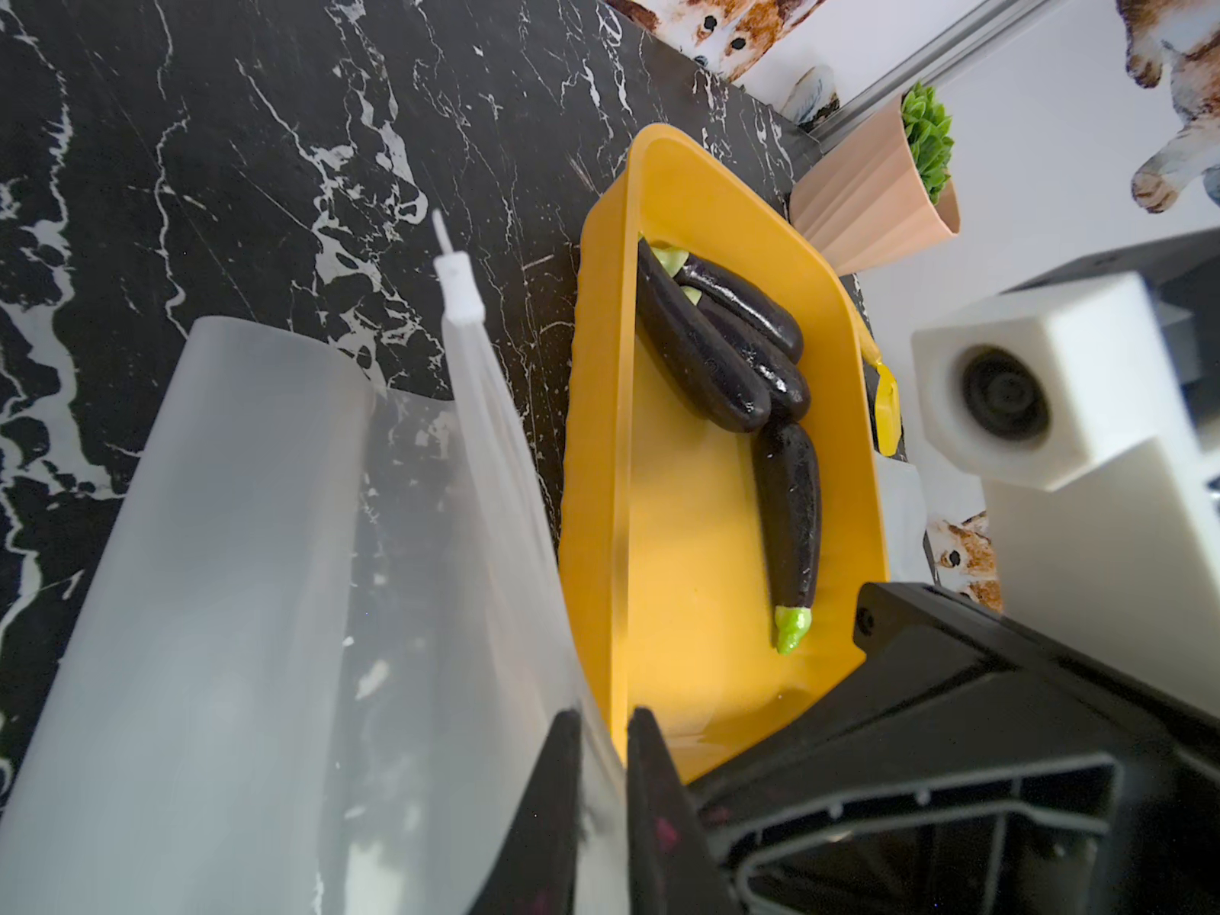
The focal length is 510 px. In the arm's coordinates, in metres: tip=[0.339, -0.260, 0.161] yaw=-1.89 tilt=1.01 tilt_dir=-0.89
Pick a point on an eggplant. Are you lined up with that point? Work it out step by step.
Eggplant: at (721, 386)
Spot straight below the gripper: (361, 680)
Offset right in the image ≈ 0.190 m
Offset up in the image ≈ 0.159 m
Image right, in the arm's axes = (cos(yaw), sin(yaw)) = (cos(-1.89), sin(-1.89)) = (-0.314, -0.949)
Image up, in the arm's axes = (-sin(yaw), cos(yaw)) = (0.949, -0.314)
Move = offset right × image right + offset up × image up = 0.190 × (-0.314, -0.949) + 0.159 × (0.949, -0.314) = (0.091, -0.230) m
Goal = tip + move = (0.339, -0.260) + (0.091, -0.230) = (0.430, -0.490) m
Length of the move = √(0.091² + (-0.230)²) = 0.247 m
Lined up (within 0.02 m)? 0.247 ≥ 0.02, so no
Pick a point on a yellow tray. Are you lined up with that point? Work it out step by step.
Yellow tray: at (659, 512)
Spot straight below the gripper: (361, 680)
Offset right in the image ≈ 0.163 m
Offset up in the image ≈ 0.081 m
Image right, in the arm's axes = (cos(yaw), sin(yaw)) = (cos(-1.89), sin(-1.89)) = (-0.314, -0.949)
Image up, in the arm's axes = (-sin(yaw), cos(yaw)) = (0.949, -0.314)
Move = offset right × image right + offset up × image up = 0.163 × (-0.314, -0.949) + 0.081 × (0.949, -0.314) = (0.026, -0.180) m
Goal = tip + move = (0.339, -0.260) + (0.026, -0.180) = (0.365, -0.440) m
Length of the move = √(0.026² + (-0.180)²) = 0.182 m
Lined up (within 0.02 m)? 0.182 ≥ 0.02, so no
